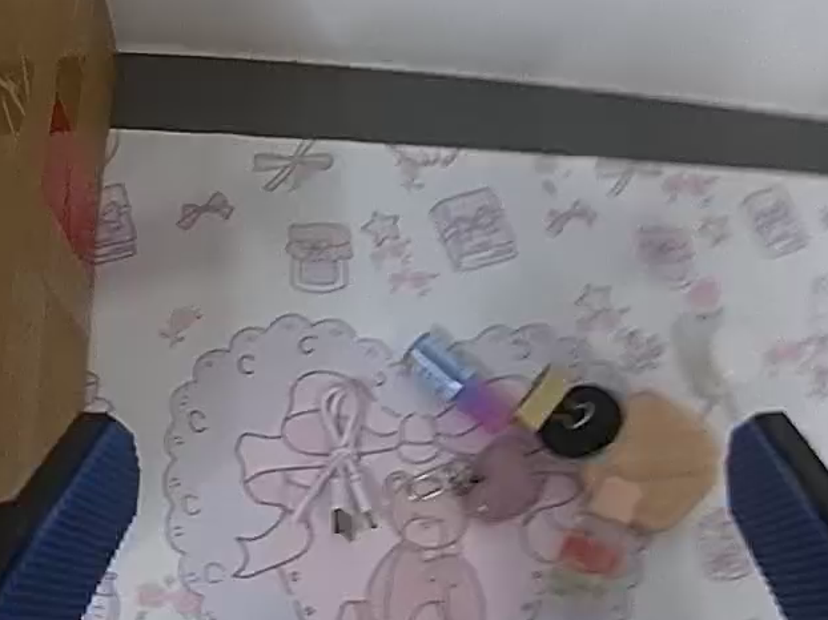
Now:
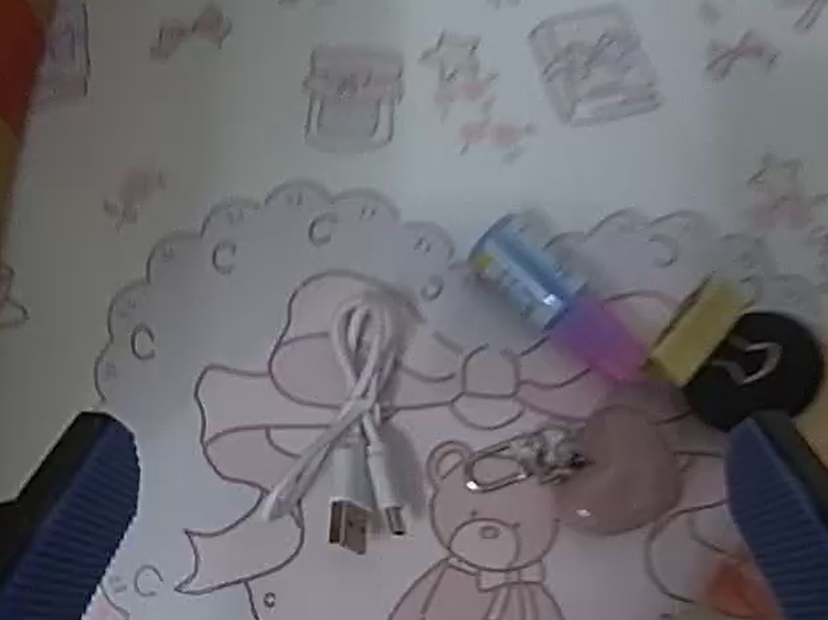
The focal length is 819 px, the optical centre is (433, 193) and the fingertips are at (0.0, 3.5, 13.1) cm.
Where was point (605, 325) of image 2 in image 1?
[487, 397]
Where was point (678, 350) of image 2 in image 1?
[532, 410]
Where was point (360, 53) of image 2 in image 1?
[321, 227]
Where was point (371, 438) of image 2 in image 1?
[352, 471]
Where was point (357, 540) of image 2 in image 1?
[348, 534]
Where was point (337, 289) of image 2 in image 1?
[321, 382]
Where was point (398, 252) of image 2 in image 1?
[356, 357]
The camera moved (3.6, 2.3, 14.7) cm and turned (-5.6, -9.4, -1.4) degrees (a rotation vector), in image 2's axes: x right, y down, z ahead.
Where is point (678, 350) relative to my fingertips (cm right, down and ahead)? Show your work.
In image 1: (532, 410)
Lens distortion: too large to triangulate
Depth ~ 21.8 cm
Right of the camera ~ 6.8 cm
Down from the camera ~ 4.4 cm
Offset = (right, down, depth) - fingertips = (6.8, 4.4, 21.8) - (0.0, 3.5, 13.1) = (6.8, 0.9, 8.7) cm
Between the fingers? no
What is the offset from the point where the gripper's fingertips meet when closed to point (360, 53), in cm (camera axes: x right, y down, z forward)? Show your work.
In image 1: (321, 227)
Lens distortion: small
With the camera's turn undone = (321, 227) rotated by (5.6, 9.4, 1.4) degrees = (456, 146)
Parallax in x = 456 - 360 = 96 px
Pixels from centre = 456 - 433 = 23 px
Depth = (focal length * move right - pixels from centre * move ahead) / parallax = (819 * 3.6 - 23 * 14.7) / 96 = (2948.4 - 338.1) / 96 = 2610.3 / 96 = 27.2 cm
Right of the camera = (x - centre x) * depth / focal length = (360 - 433) * 27.2 / 819 = -2.4 cm
Down from the camera = (y - centre y) * depth / focal length = (53 - 193) * 27.2 / 819 = -4.6 cm
Offset = (right, down, depth) - fingertips = (-2.4, -4.6, 27.2) - (0.0, 3.5, 13.1) = (-2.4, -8.1, 14.1) cm
Between the fingers? no
